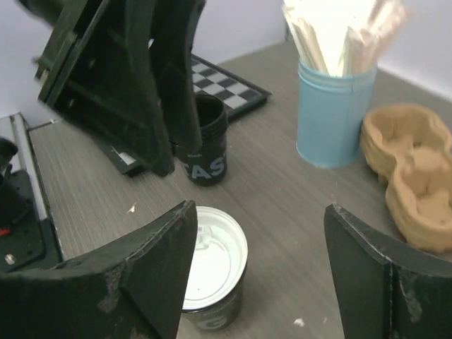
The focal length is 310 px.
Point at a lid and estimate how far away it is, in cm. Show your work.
Pixel: (218, 263)
Edges: (211, 304), (224, 213)
Size in the image = sqrt((224 - 211)^2 + (304 - 213)^2) = 92 px
Real size ≈ 7.9 cm
Distance = focal length * real size / size in the image = 310 * 7.9 / 92 = 26.6 cm
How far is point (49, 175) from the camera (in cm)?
50.2
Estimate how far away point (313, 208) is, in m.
0.428
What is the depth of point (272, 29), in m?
0.882
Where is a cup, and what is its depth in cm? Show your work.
Pixel: (204, 164)
Edges: (199, 184), (201, 94)
Size in the image = sqrt((201 - 199)^2 + (184 - 94)^2) = 90 px
Real size ≈ 13.0 cm
Distance = focal length * real size / size in the image = 310 * 13.0 / 90 = 44.8 cm
